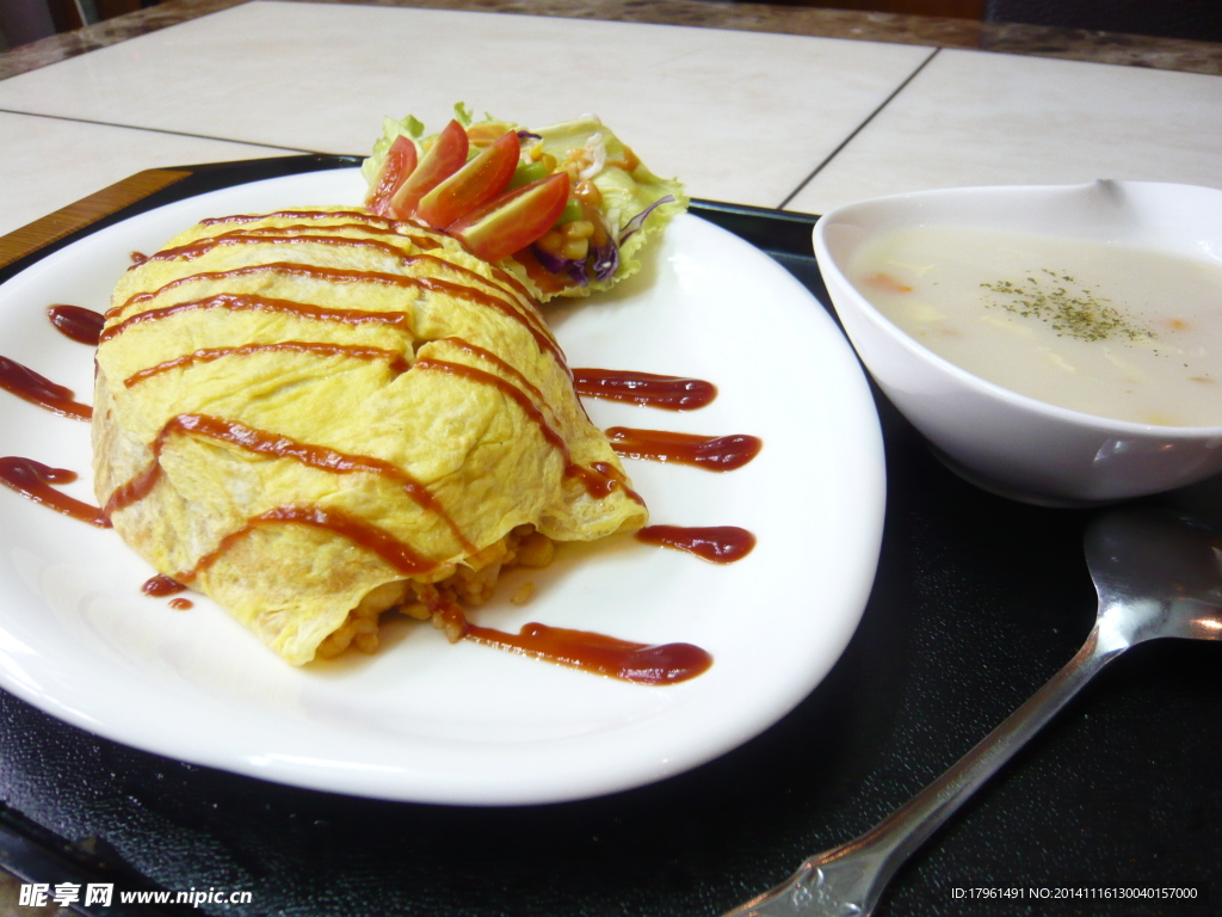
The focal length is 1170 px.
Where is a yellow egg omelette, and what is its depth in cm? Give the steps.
Location: (338, 423)
Edge pixels: (98, 374), (641, 502)
Apparent span = sqrt((641 - 98)^2 + (502 - 374)^2) = 558 px
Physical span: about 14.0 cm
Depth = focal length * physical span / apparent span = 1170 * 14.0 / 558 = 29.4 cm
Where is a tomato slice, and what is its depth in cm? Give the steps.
Location: (513, 217)
Edge pixels: (464, 245), (568, 186)
Apparent span = sqrt((568 - 464)^2 + (245 - 186)^2) = 120 px
Physical span: about 4.1 cm
Depth = focal length * physical span / apparent span = 1170 * 4.1 / 120 = 40.0 cm
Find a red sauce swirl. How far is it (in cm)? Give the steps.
Location: (600, 653)
Edge pixels: (463, 633), (708, 668)
Apparent span = sqrt((708 - 463)^2 + (668 - 633)^2) = 247 px
Physical span: about 5.9 cm
Depth = focal length * physical span / apparent span = 1170 * 5.9 / 247 = 27.9 cm
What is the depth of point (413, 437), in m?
0.286
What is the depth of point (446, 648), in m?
0.280
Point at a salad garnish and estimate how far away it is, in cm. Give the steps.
Location: (525, 196)
Edge pixels: (366, 159), (662, 225)
Apparent span = sqrt((662 - 366)^2 + (225 - 159)^2) = 303 px
Physical span: about 10.7 cm
Depth = focal length * physical span / apparent span = 1170 * 10.7 / 303 = 41.3 cm
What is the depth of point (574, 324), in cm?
40.1
